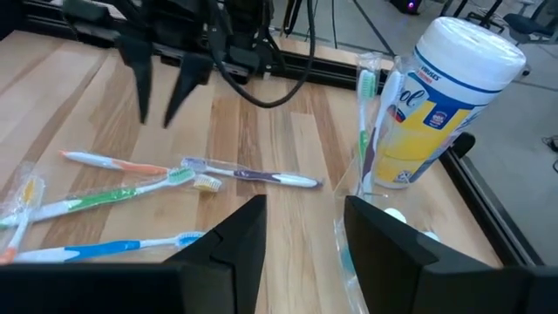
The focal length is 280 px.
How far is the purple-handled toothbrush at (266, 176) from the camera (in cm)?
36.3
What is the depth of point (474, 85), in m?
0.29
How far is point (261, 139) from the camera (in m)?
0.42
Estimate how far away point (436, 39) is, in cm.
30.1
